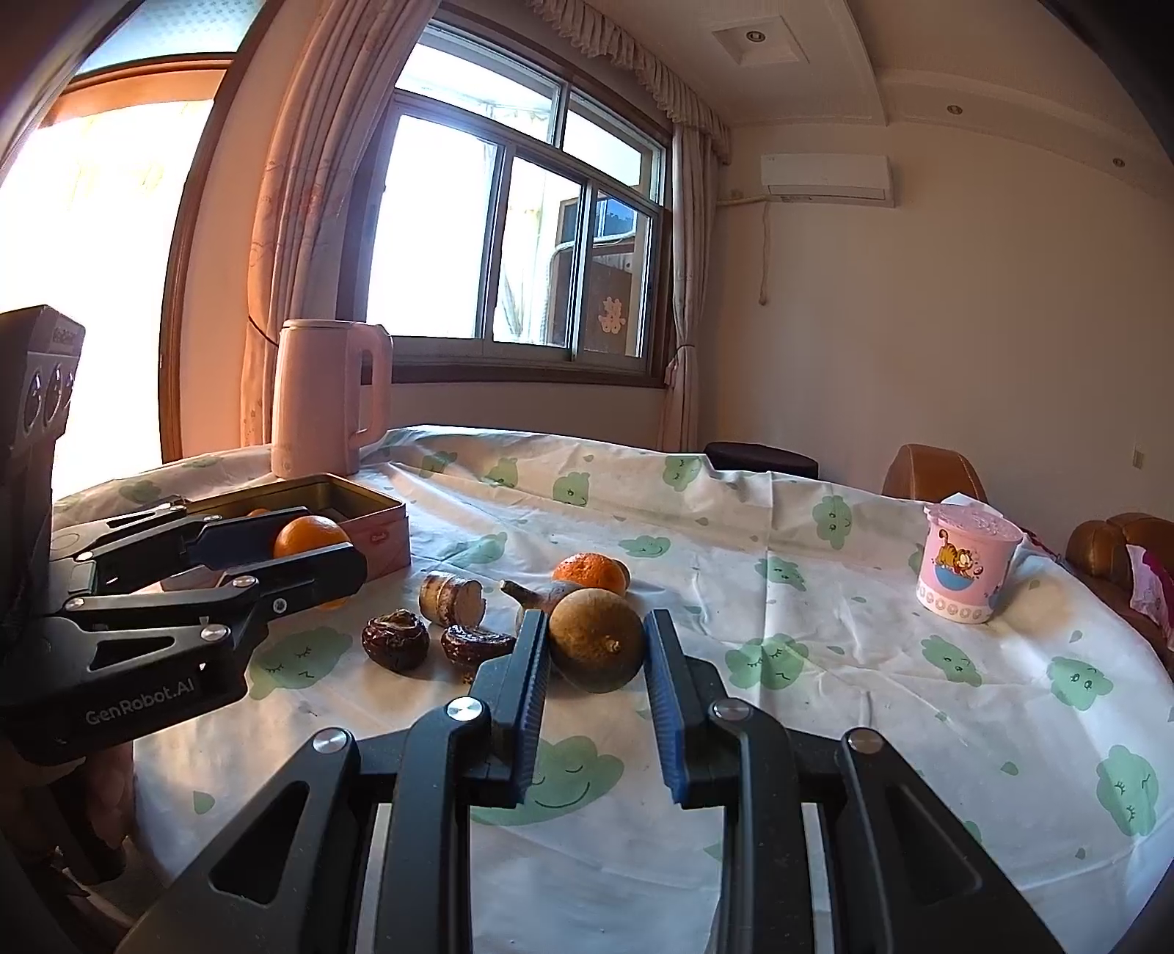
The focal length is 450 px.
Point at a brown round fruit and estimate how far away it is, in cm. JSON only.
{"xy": [596, 634], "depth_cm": 10.5}
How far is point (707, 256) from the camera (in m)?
2.262
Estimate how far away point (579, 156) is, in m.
1.761
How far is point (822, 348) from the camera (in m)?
2.175
